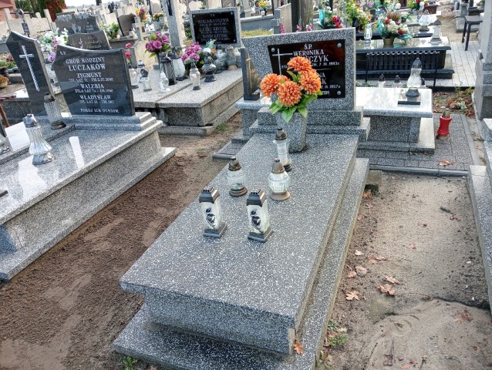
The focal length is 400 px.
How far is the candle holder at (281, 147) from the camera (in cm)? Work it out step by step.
Opposite edges: (277, 128), (289, 171)
Actual size: about 27.5 cm
Size in pixels = sqrt((289 - 277)^2 + (171 - 128)^2) = 45 px
Depth = focal length * actual size / size in pixels = 400 * 27.5 / 45 = 244.4 cm
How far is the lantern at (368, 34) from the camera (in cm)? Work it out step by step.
Opposite edges: (369, 22), (367, 43)
Actual size: about 34.1 cm
Size in pixels = sqrt((369 - 367)^2 + (43 - 22)^2) = 21 px
Depth = focal length * actual size / size in pixels = 400 * 34.1 / 21 = 649.5 cm
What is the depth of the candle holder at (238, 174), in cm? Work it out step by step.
Opposite edges: (232, 156), (239, 197)
Actual size: about 23.6 cm
Size in pixels = sqrt((239 - 232)^2 + (197 - 156)^2) = 42 px
Depth = focal length * actual size / size in pixels = 400 * 23.6 / 42 = 224.8 cm
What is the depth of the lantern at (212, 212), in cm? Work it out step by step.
Opposite edges: (208, 186), (216, 238)
Actual size: about 25.6 cm
Size in pixels = sqrt((216 - 208)^2 + (238 - 186)^2) = 53 px
Depth = focal length * actual size / size in pixels = 400 * 25.6 / 53 = 193.2 cm
